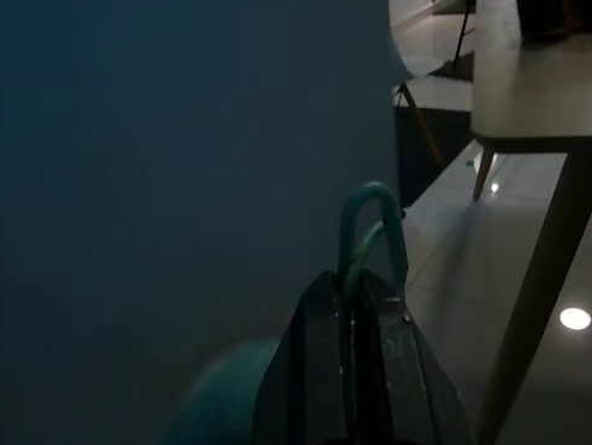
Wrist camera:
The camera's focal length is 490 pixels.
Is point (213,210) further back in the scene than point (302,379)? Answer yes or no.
yes
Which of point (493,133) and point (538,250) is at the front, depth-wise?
point (493,133)
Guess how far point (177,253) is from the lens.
about 29.6 cm
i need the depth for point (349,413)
about 6.9 cm
